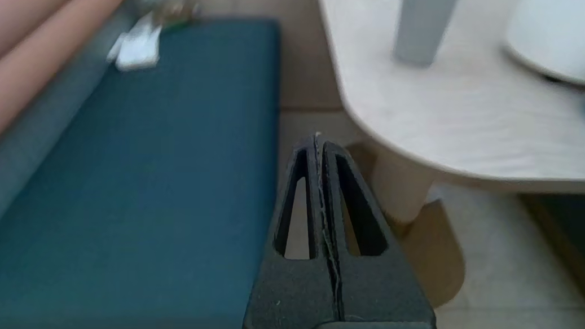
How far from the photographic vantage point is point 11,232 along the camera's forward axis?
595mm

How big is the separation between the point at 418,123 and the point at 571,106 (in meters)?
0.22

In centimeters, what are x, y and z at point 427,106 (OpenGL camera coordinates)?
(16.6, 7.2, -45.7)

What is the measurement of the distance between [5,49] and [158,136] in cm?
31.0

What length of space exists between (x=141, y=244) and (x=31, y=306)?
167 mm

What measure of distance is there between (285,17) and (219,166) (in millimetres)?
934

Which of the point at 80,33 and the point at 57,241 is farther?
the point at 80,33

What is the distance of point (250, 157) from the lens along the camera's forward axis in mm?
768

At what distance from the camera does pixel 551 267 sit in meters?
1.16

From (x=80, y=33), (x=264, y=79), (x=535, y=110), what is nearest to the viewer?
(x=535, y=110)

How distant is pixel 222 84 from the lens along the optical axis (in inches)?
38.82

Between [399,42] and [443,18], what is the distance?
6.4 cm

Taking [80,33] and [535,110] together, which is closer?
[535,110]

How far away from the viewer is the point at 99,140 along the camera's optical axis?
79.1cm

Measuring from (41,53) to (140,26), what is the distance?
631 mm

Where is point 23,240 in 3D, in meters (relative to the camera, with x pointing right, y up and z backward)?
(-0.444, -0.125, -0.585)

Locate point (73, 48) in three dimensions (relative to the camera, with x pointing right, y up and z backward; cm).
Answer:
(-48.6, 25.8, -79.0)

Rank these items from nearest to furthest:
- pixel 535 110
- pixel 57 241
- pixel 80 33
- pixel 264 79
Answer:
pixel 535 110 < pixel 57 241 < pixel 80 33 < pixel 264 79

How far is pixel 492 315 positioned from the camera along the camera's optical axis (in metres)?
1.04

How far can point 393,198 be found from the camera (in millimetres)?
1101

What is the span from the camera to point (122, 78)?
99.4cm

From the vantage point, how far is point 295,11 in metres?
1.44
